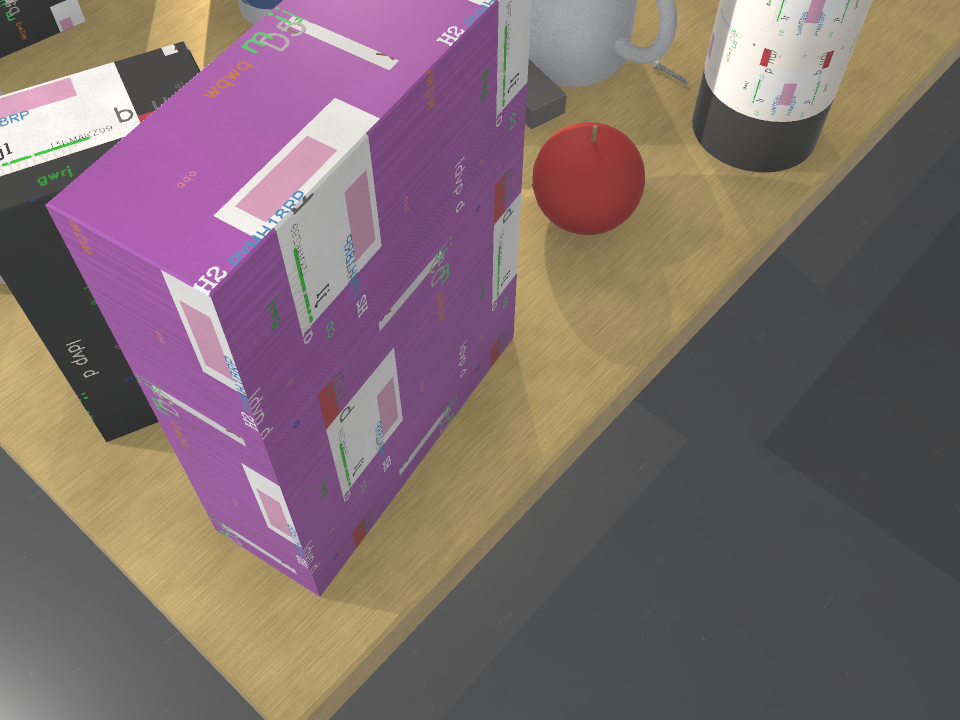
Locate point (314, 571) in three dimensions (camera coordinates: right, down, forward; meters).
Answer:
(-0.070, 0.090, 0.428)

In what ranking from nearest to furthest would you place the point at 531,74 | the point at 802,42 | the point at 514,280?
1. the point at 514,280
2. the point at 802,42
3. the point at 531,74

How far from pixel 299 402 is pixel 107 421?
0.183m

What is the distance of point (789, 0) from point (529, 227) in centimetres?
17.7

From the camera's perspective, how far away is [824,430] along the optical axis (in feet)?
4.469

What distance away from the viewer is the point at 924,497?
1.308m

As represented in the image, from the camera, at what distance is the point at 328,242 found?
0.306 meters

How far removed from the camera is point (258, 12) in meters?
0.656

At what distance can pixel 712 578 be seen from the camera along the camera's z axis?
4.088ft

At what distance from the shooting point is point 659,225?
57.1 centimetres

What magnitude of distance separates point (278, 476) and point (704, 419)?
3.565 feet

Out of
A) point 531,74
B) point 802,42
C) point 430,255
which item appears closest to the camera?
point 430,255

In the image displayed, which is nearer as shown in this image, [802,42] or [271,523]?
[271,523]

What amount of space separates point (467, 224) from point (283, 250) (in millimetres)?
126

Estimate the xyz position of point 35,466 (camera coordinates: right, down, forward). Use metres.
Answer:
(-0.214, 0.051, 0.486)

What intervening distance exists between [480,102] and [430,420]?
16.7 centimetres

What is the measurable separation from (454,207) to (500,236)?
62 mm

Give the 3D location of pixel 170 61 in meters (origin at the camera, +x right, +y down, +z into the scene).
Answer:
(-0.124, -0.120, 0.405)

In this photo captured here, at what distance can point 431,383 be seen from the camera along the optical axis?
0.448 m

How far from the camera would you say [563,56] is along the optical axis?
0.615 metres

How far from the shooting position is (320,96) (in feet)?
1.003

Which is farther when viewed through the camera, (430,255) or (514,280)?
(514,280)
